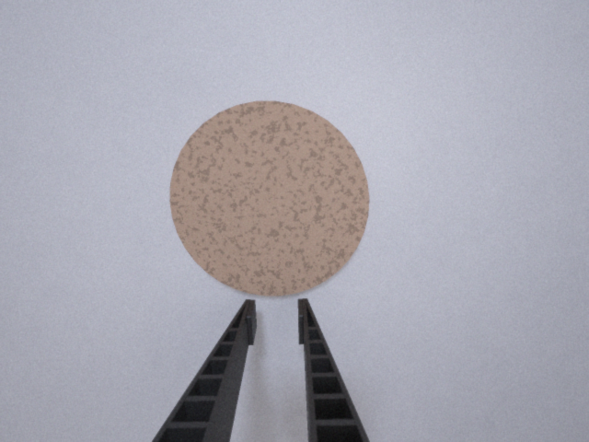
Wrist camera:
What distance is point x=51, y=362 from the camera at?
[A] 8.3 centimeters
[B] 36.7 centimeters
[C] 17.4 centimeters
C
What is the distance between the camera and the coaster at x=269, y=198?
[A] 13.9 centimeters
[B] 3.3 centimeters
[C] 6.7 centimeters
[D] 28.5 centimeters
A
distance from camera to point x=242, y=220?
[A] 14.2 centimeters
[B] 8.0 centimeters
A
camera to point x=392, y=343 distance pls
[A] 11.2 centimeters
[B] 16.7 centimeters
[C] 24.9 centimeters
B
